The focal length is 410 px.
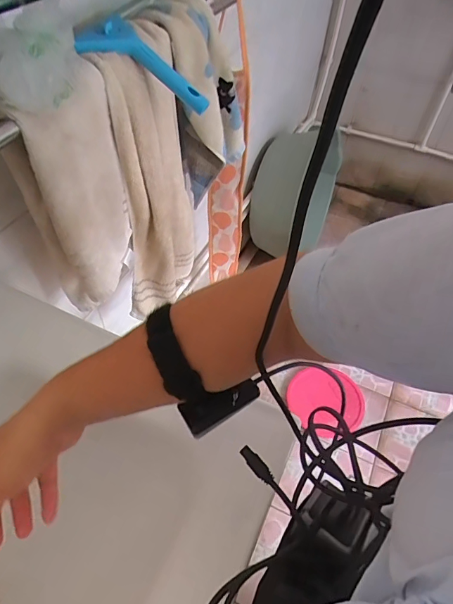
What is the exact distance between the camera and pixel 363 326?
234 millimetres

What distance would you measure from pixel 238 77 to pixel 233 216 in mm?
323

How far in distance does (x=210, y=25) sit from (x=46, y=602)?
726 millimetres

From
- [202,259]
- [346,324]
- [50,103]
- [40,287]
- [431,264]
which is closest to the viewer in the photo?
[431,264]

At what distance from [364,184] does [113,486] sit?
1.870 meters

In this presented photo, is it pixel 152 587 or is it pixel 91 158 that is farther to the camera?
pixel 91 158

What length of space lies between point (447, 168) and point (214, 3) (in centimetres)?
147.9

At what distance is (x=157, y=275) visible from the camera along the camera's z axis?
743 millimetres

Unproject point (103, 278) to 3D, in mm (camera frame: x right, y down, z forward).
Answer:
(-171, -33, 565)

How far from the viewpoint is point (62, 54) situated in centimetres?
42.0

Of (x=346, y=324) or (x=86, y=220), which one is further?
(x=86, y=220)

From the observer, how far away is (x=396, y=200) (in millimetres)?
1974

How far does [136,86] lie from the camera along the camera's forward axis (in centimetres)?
49.8

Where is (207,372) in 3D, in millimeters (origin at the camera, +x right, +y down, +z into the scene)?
(-14, 53, 306)

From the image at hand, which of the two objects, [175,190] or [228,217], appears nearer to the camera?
[175,190]

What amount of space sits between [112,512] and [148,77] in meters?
0.504

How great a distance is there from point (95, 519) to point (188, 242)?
1.661 ft

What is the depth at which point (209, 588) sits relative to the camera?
1.305 ft

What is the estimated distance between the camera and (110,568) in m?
0.399

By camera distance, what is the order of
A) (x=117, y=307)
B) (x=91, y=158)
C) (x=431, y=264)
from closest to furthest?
(x=431, y=264), (x=91, y=158), (x=117, y=307)

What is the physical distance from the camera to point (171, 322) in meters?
0.305

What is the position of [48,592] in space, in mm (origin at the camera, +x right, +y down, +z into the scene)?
(-164, 269, 378)

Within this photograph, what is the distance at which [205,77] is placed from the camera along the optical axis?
0.596 metres
